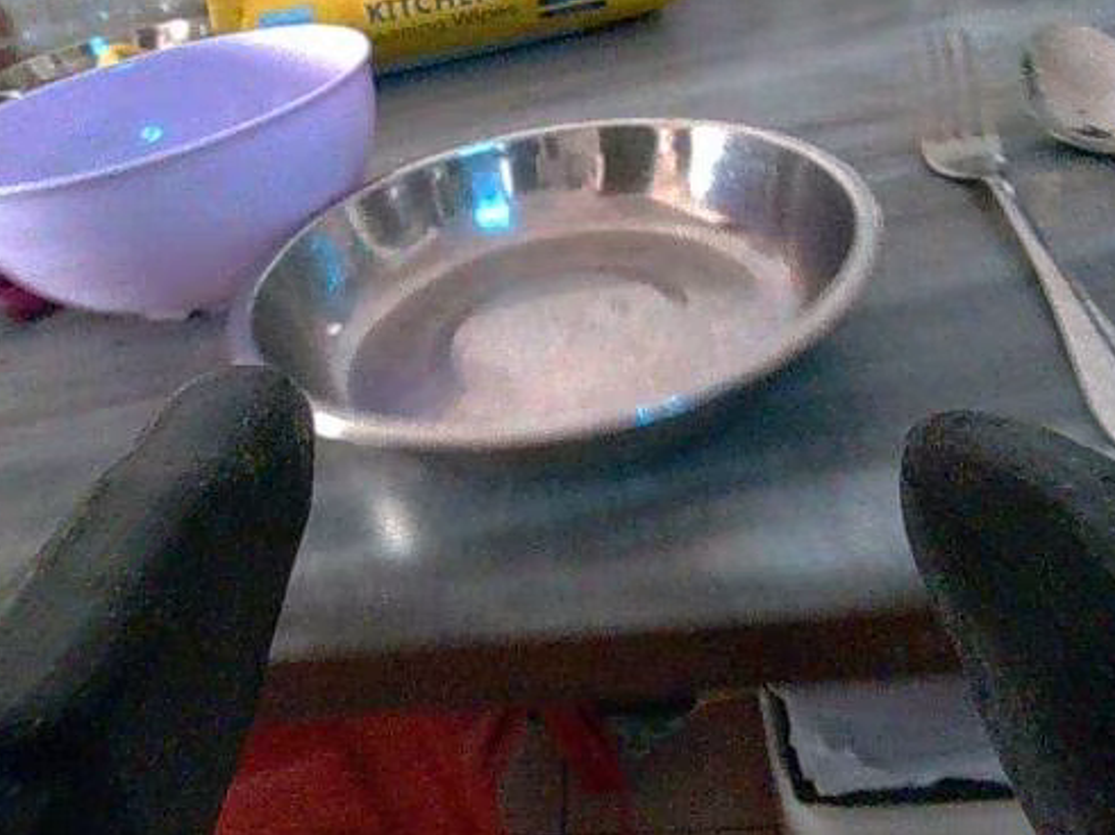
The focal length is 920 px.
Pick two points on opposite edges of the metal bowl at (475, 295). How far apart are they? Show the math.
Real span ~ 14.1 cm
Opposite edges: (231, 325), (875, 247)
Apparent span = sqrt((875 - 231)**2 + (325 - 247)**2) = 649 px
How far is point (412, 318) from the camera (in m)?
0.237
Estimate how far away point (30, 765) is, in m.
0.055
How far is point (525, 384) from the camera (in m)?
0.216
